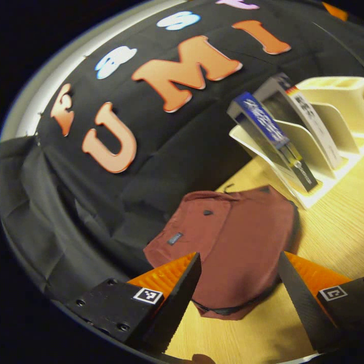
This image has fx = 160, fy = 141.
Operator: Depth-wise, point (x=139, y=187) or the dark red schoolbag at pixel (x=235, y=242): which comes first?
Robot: The dark red schoolbag at pixel (x=235, y=242), by the look of it.
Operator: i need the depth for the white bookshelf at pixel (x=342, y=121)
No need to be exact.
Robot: Maybe 15 cm.
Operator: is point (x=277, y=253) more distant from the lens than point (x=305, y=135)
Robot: No
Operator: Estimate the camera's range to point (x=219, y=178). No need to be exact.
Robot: It's about 70 cm away.
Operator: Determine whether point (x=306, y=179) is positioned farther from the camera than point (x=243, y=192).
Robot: No
